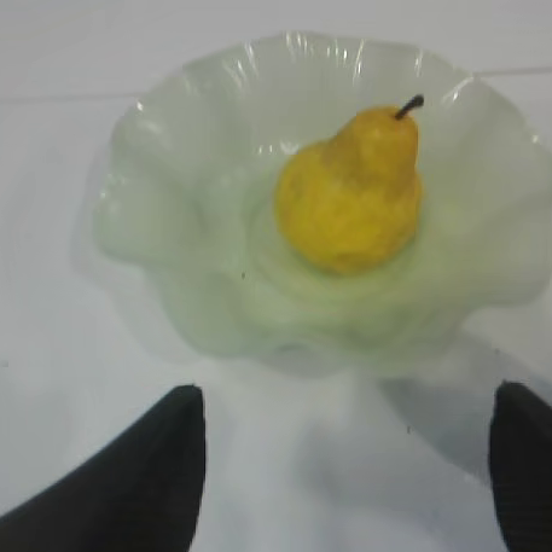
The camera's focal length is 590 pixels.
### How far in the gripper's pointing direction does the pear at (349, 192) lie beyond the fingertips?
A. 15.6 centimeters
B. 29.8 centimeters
A. 15.6 centimeters

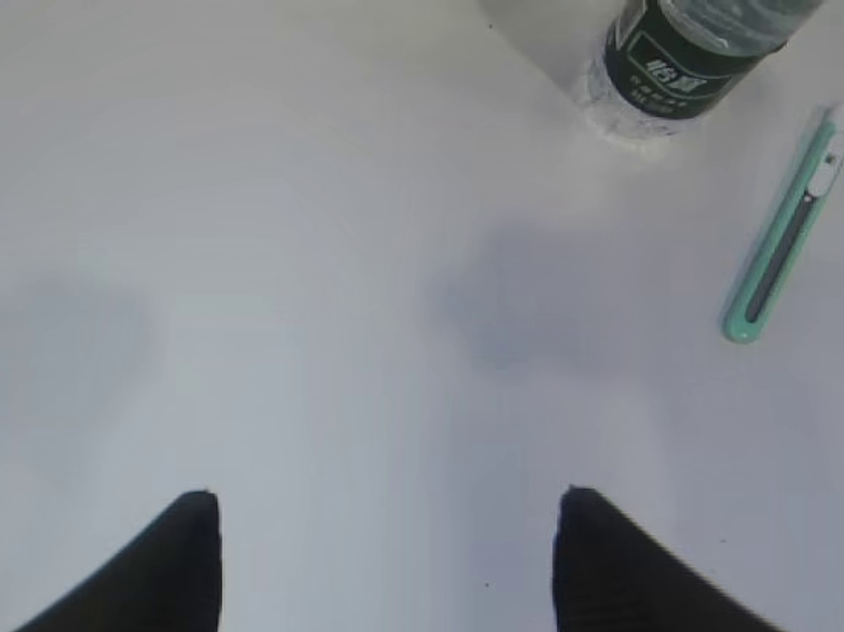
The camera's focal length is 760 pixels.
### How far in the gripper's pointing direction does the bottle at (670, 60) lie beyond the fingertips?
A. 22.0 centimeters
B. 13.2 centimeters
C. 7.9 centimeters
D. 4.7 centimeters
A. 22.0 centimeters

